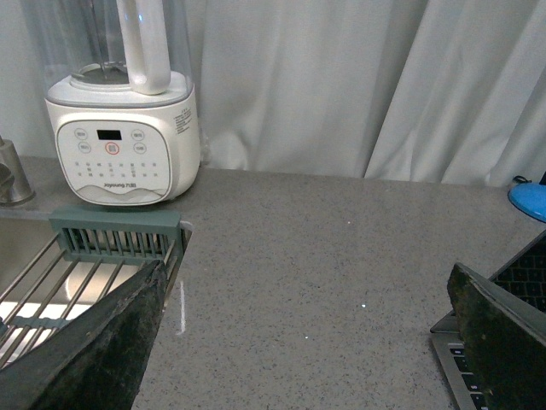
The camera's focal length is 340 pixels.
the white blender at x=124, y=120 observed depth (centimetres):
44
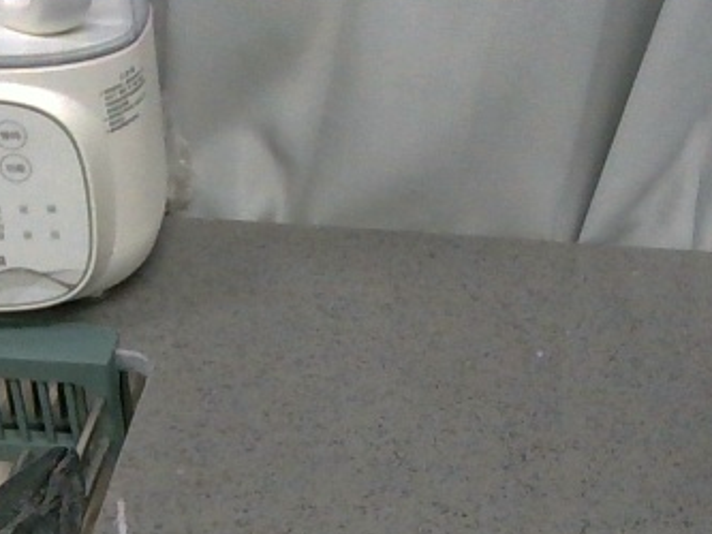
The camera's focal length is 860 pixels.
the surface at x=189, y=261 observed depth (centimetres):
62
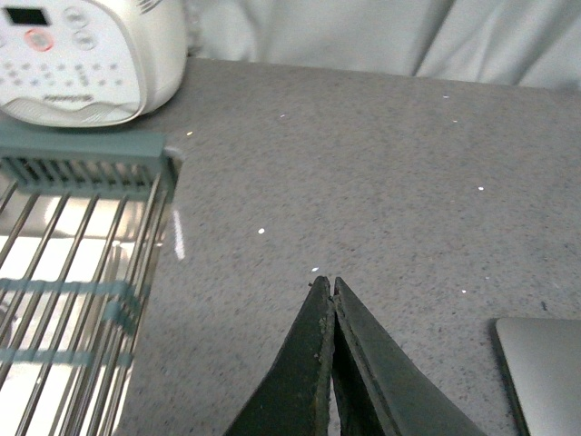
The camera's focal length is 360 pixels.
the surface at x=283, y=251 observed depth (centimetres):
34
